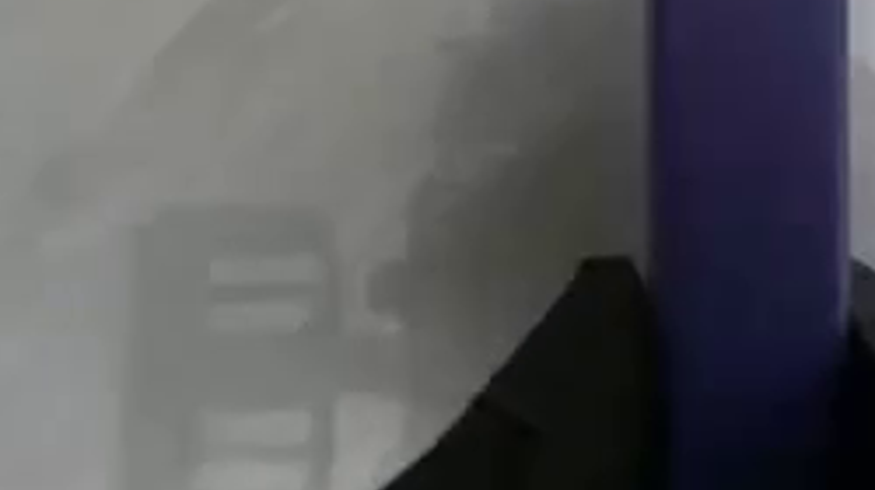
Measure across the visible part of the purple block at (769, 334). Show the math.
True span ≈ 1.4 cm
Endpoints: (663, 334), (845, 334)
Apparent span = 845 - 663 = 182 px
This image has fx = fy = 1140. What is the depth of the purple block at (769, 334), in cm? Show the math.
Depth = focal length × true span / apparent span = 1140 × 1.4 / 182 = 8.8 cm
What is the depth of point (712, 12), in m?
0.086
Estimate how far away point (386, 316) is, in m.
0.124
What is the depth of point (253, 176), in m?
0.124
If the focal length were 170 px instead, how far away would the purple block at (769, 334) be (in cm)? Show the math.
Depth = focal length × true span / apparent span = 170 × 1.4 / 182 = 1.3 cm
